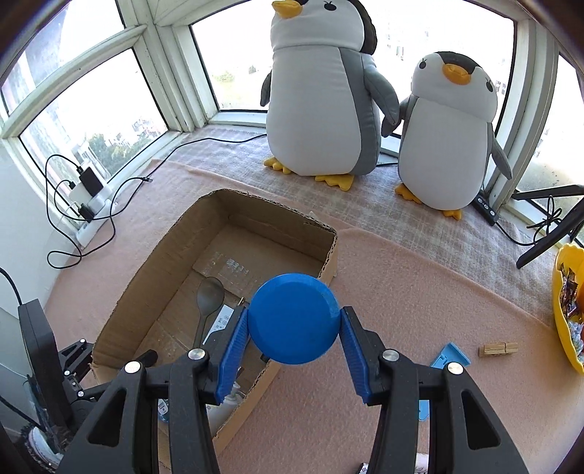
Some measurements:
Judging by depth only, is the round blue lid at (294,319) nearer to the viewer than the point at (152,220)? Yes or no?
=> yes
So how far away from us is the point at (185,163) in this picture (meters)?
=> Somewhere near 0.427 m.
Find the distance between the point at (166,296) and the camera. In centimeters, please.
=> Approximately 23.9 cm.
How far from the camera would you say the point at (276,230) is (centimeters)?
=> Around 24.9 cm.
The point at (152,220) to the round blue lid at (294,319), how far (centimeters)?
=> They're about 35.0 cm apart.
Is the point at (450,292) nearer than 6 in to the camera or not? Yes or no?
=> no
